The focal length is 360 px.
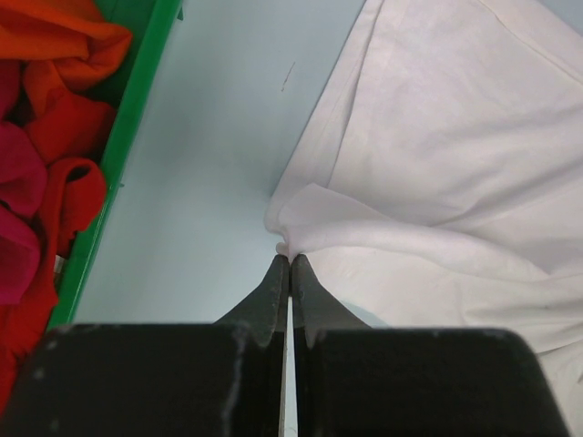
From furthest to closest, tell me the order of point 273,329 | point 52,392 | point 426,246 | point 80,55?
point 426,246, point 80,55, point 273,329, point 52,392

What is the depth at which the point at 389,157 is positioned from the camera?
311 mm

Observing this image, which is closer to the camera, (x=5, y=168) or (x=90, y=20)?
(x=5, y=168)

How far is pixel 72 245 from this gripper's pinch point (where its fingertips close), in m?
0.137

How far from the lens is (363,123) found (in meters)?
0.301

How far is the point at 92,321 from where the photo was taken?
0.879 feet

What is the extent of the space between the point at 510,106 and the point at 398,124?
0.401ft

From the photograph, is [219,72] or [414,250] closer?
[219,72]

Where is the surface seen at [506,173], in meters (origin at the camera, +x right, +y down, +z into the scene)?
(0.206, -0.047, 0.345)

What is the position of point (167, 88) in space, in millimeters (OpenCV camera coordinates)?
(-94, -98, 260)

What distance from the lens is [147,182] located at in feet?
0.869

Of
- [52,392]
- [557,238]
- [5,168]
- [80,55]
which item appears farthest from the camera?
[557,238]

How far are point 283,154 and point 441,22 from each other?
7.20 inches

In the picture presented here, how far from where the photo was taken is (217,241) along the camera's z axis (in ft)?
0.929

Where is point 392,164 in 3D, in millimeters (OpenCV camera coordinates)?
(86, -50, 312)

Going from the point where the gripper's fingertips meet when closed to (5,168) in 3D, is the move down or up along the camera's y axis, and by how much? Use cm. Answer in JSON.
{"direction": "up", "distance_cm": 4.3}

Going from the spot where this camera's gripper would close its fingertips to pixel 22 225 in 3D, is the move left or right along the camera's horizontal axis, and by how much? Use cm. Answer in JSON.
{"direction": "left", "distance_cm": 13.3}

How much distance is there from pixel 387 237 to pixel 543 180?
0.624 feet

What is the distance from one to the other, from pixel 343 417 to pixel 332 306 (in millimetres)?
61

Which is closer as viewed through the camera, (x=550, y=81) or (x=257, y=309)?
(x=257, y=309)

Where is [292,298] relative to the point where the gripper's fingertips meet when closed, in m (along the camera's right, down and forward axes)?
(0.001, 0.004, -0.047)

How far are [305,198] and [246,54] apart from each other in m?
0.120

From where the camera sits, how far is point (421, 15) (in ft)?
0.990

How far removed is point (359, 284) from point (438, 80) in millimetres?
194

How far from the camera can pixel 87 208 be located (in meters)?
0.187

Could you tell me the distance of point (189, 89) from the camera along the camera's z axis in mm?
264

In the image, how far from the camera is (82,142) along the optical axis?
19.5 centimetres
